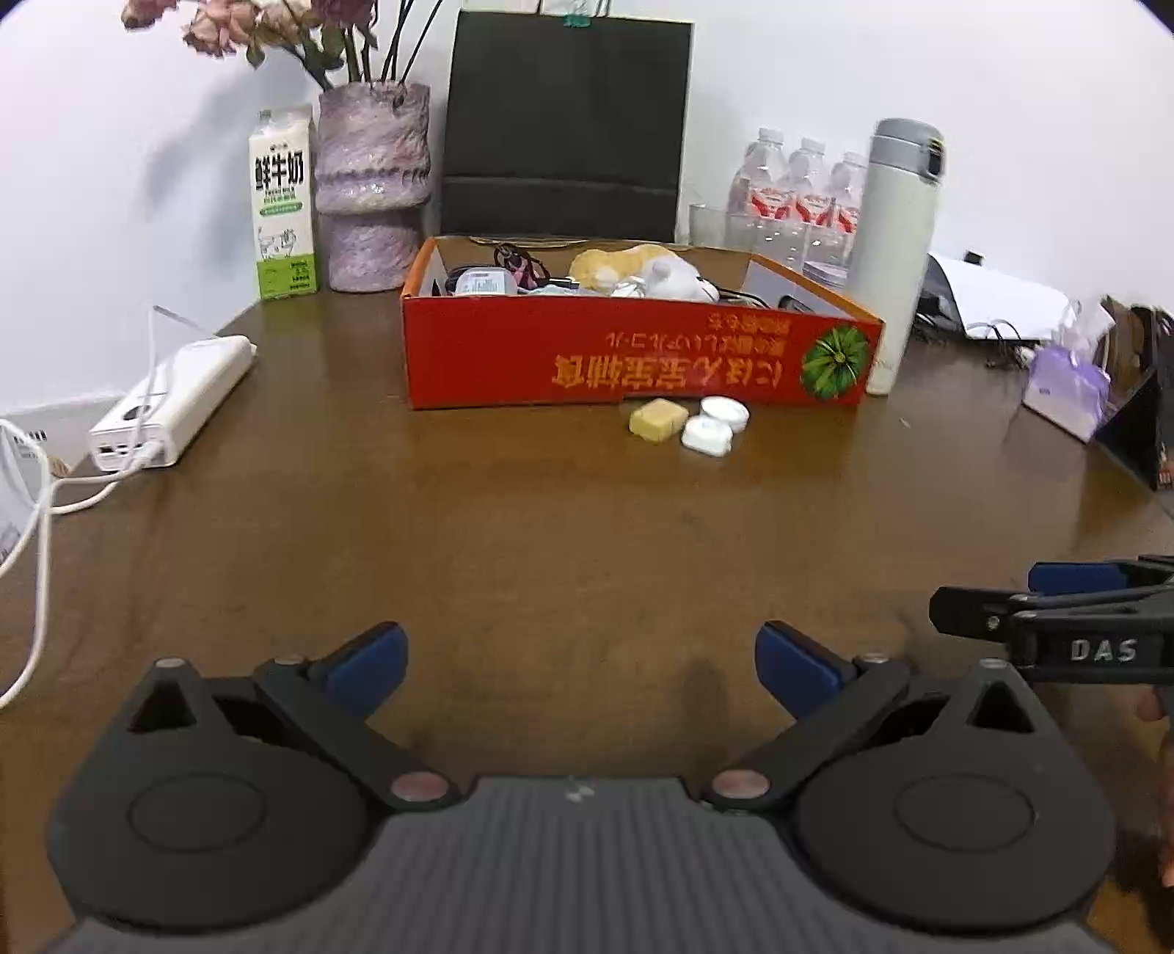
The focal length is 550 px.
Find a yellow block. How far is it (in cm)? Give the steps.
Pixel: (659, 420)
Edge pixels: (632, 410), (681, 430)
Apparent size = √((681 - 632)² + (430 - 410)²) = 53 px
Physical size ≈ 3.1 cm
Depth = focal length · physical size / apparent size = 550 · 3.1 / 53 = 32.2 cm
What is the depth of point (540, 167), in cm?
49.4
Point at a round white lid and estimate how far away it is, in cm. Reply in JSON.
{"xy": [725, 413], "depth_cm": 32.0}
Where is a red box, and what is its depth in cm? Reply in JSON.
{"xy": [639, 360], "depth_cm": 32.0}
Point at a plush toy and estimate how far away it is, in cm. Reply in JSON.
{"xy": [646, 272], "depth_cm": 41.5}
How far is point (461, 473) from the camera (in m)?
0.27
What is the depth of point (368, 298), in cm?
52.2
